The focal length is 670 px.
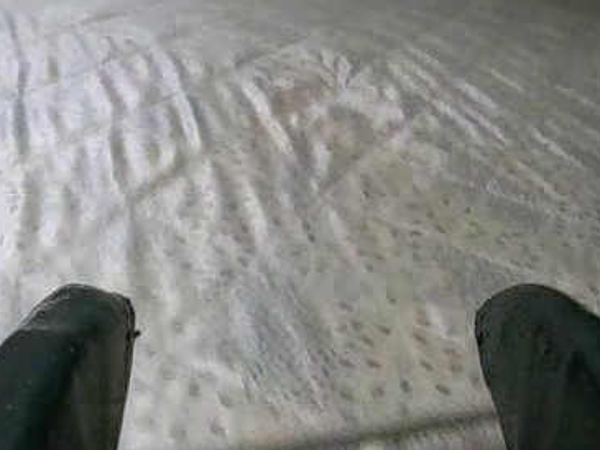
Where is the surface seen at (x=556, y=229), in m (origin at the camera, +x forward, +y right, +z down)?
(0.503, 0.187, 0.004)

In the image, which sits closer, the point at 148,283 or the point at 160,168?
the point at 148,283

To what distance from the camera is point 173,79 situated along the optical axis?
0.631 metres

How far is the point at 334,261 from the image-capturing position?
41.7 centimetres

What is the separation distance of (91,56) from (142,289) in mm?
366

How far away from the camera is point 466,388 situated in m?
0.341

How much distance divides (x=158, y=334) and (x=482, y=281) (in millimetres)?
209

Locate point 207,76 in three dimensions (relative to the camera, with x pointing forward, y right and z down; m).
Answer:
(0.650, -0.090, -0.143)

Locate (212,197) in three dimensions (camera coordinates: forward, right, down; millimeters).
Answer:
(459, -60, -18)

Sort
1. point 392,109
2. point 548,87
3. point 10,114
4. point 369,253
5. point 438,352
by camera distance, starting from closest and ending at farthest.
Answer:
point 438,352
point 369,253
point 10,114
point 392,109
point 548,87

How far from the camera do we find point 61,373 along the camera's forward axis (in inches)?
2.68

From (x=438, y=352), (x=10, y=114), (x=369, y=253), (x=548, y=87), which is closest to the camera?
(x=438, y=352)

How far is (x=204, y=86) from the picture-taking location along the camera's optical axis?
0.629 m

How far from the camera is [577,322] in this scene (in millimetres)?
83

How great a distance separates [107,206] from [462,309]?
23.1 centimetres

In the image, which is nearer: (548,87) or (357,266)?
(357,266)

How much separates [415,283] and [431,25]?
2.138ft

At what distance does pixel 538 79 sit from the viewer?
2.707 ft

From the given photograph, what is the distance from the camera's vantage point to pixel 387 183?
0.522 meters

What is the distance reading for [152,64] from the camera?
0.656 metres

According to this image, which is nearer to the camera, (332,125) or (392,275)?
(392,275)

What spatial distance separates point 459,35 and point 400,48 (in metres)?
0.149

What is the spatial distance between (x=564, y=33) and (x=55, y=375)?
1127mm
